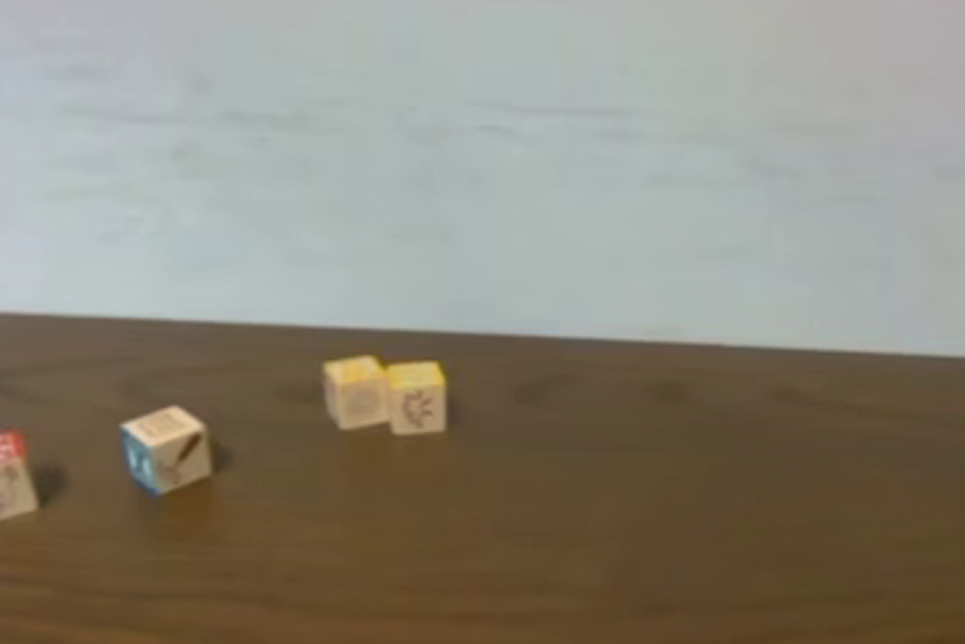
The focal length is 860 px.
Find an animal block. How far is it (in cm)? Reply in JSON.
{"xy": [168, 446], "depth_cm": 41.1}
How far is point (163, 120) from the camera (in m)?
0.537
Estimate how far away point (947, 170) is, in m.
0.545
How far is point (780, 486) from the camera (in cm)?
44.9
